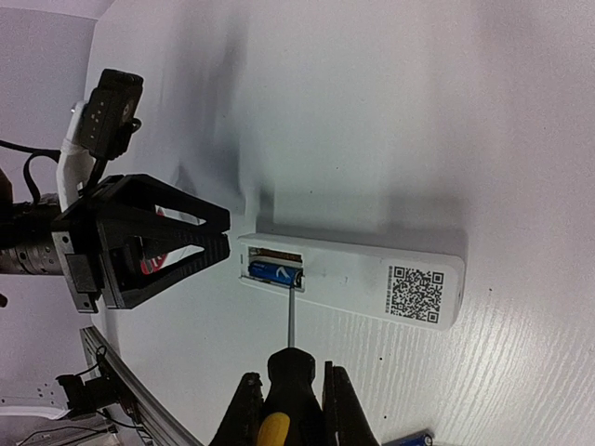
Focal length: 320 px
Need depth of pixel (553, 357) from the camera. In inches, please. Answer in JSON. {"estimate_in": 4.5}
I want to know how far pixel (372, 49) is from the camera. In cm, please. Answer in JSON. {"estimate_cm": 16.6}
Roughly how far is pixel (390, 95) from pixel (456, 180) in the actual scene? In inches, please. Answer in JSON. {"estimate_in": 2.4}
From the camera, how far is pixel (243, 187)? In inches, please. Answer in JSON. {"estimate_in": 9.7}
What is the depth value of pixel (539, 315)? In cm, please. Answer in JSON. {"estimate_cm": 12.1}
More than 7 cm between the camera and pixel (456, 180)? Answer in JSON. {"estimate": true}
